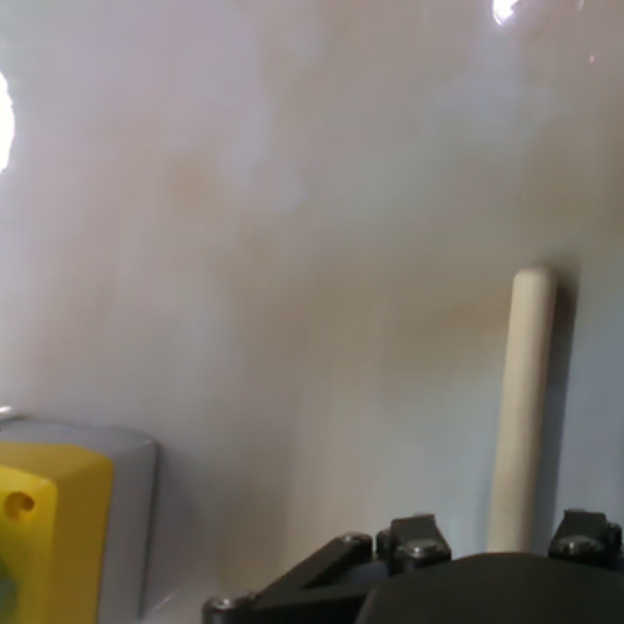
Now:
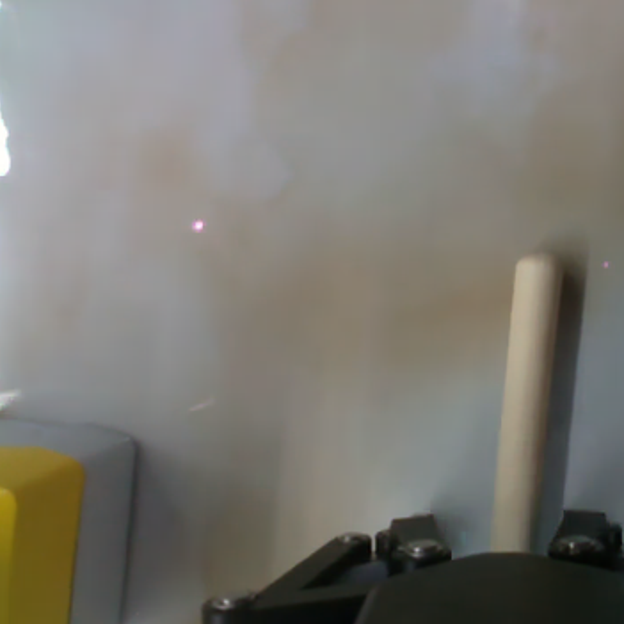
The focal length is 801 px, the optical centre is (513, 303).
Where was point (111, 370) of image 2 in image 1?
[135, 376]
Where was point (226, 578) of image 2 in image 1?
[239, 574]
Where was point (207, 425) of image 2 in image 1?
[224, 427]
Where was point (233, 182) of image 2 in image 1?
[253, 201]
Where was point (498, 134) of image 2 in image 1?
[497, 159]
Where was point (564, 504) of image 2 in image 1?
[558, 504]
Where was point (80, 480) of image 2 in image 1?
[110, 476]
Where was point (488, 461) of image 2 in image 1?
[486, 461]
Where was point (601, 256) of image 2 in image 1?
[592, 271]
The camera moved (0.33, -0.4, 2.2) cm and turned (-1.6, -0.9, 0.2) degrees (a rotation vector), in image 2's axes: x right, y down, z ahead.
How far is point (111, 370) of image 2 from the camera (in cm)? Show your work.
Same point in image 1: (135, 376)
Lens distortion: small
With the camera's turn undone = (135, 376) rotated by (1.6, 0.9, -0.2) degrees = (151, 354)
Parallax in x = 151 - 111 = 40 px
Pixels from centre = 151 - 513 = -362 px
Depth = (focal length · move right - pixels from centre · move ahead) / parallax = (801 · 0.33 - (-362) · 2.2) / 40 = (264.33 - (-796.4)) / 40 = 1060.73 / 40 = 26.5 cm
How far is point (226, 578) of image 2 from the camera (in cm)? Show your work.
Same point in image 1: (239, 574)
Lens distortion: small
With the camera's turn undone = (239, 574) rotated by (1.6, 0.9, -0.2) degrees = (256, 549)
Parallax in x = 256 - 226 = 30 px
Pixels from centre = 256 - 513 = -257 px
Depth = (focal length · move right - pixels from centre · move ahead) / parallax = (801 · 0.33 - (-257) · 2.2) / 30 = (264.33 - (-565.4)) / 30 = 829.73 / 30 = 27.7 cm
